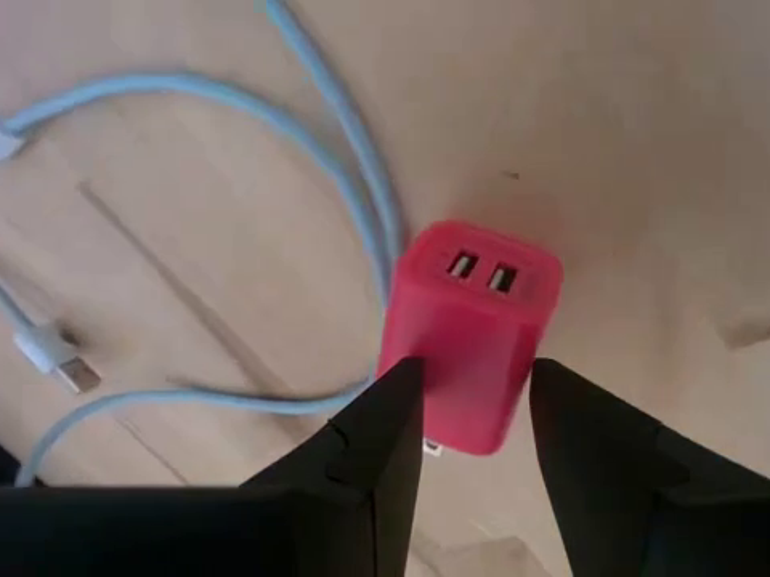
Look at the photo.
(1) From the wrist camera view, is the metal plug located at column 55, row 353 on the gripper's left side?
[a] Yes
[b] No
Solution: a
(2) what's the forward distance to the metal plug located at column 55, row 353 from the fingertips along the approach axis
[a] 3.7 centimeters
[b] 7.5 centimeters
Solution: b
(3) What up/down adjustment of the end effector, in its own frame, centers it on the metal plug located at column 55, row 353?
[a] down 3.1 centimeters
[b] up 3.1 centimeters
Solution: a
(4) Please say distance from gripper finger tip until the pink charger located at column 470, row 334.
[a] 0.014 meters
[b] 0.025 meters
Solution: a
